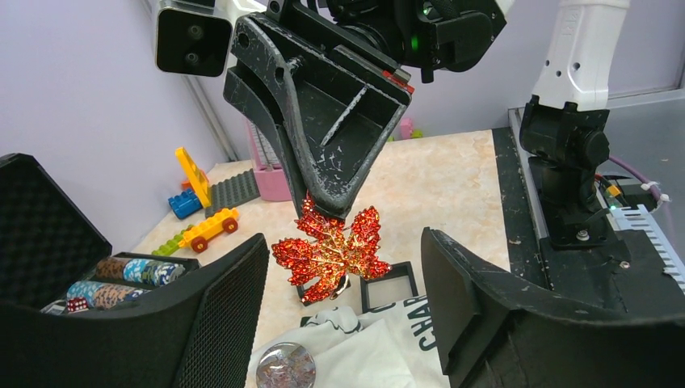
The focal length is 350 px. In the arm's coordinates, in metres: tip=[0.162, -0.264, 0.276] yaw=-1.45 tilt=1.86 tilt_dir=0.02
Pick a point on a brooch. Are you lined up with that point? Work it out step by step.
Brooch: pixel (332, 252)
Spot straight below the gripper: (348, 239)
Error right in the picture ≈ -0.004 m
Error up in the picture ≈ -0.012 m
Picture right, in the arm's axes = (cos(yaw), sin(yaw)) = (cos(-1.45), sin(-1.45)) = (0.121, -0.993)
Picture up, in the arm's axes = (-sin(yaw), cos(yaw)) = (0.993, 0.121)
Move = error right × picture right + error up × picture up = -0.004 × (0.121, -0.993) + (-0.012) × (0.993, 0.121) = (-0.012, 0.003) m
Goal = tip + move = (0.162, -0.264) + (-0.012, 0.003) = (0.150, -0.261) m
Distance to move = √((-0.012)² + 0.003²) = 0.012 m
Lined up (within 0.02 m)? 0.012 < 0.02, so yes
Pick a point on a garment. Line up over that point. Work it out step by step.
Garment: pixel (363, 347)
Spot straight below the gripper: (348, 239)
Error right in the picture ≈ -0.042 m, ignoring height (the point only appears right of the landing spot because of the viewpoint)
Error up in the picture ≈ 0.068 m, ignoring height (the point only appears below the landing spot because of the viewpoint)
Picture right, in the arm's axes = (cos(yaw), sin(yaw)) = (cos(-1.45), sin(-1.45)) = (0.121, -0.993)
Picture up, in the arm's axes = (-sin(yaw), cos(yaw)) = (0.993, 0.121)
Move = error right × picture right + error up × picture up = -0.042 × (0.121, -0.993) + 0.068 × (0.993, 0.121) = (0.062, 0.050) m
Goal = tip + move = (0.162, -0.264) + (0.062, 0.050) = (0.224, -0.214) m
Distance to move = √(0.062² + 0.050²) = 0.080 m
Lined up before moving (within 0.02 m)? 0.080 ≥ 0.02, so no
